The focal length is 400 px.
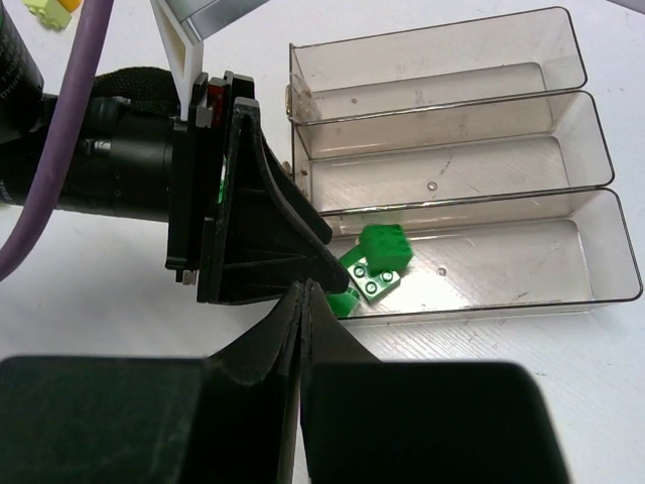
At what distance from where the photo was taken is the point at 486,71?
37.5 cm

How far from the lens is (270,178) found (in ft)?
0.595

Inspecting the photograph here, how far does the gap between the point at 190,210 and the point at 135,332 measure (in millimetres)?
229

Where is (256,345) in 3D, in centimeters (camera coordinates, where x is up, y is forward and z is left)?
(-2.2, 8.7, 1.5)

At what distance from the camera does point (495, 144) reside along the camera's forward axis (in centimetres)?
35.1

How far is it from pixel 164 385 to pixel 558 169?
1.247 feet

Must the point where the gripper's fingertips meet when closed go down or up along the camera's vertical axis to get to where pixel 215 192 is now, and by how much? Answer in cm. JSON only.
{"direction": "up", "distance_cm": 4.3}

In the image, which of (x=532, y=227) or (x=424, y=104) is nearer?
(x=532, y=227)

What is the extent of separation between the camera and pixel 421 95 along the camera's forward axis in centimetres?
37.8

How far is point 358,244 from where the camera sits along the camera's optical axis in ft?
1.094

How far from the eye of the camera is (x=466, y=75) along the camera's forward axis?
37.7 centimetres

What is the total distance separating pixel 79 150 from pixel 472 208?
25.0 centimetres

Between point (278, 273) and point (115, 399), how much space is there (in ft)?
0.598

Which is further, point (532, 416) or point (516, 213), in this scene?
point (516, 213)

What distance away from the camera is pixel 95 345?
36.3cm

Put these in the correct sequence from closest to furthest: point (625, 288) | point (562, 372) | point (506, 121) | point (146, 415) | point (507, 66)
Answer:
point (146, 415), point (625, 288), point (562, 372), point (506, 121), point (507, 66)

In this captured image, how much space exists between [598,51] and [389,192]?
0.771ft

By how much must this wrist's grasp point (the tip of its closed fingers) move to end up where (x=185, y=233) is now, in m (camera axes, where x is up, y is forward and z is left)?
(0.023, 0.037, 0.059)

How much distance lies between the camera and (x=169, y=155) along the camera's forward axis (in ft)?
0.602

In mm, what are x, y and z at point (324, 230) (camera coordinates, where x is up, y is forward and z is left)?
(12, 269, -1)

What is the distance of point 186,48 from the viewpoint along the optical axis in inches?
6.16

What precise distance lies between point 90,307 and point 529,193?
0.393m

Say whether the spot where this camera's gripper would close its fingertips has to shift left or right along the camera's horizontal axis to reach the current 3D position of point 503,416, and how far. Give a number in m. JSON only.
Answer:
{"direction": "right", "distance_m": 0.021}

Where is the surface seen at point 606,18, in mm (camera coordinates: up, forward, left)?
(216, 369, -267)

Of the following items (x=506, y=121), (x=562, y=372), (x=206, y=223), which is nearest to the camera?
(x=206, y=223)

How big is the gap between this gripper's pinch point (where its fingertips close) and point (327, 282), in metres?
0.080

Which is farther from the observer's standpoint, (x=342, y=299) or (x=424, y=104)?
(x=424, y=104)
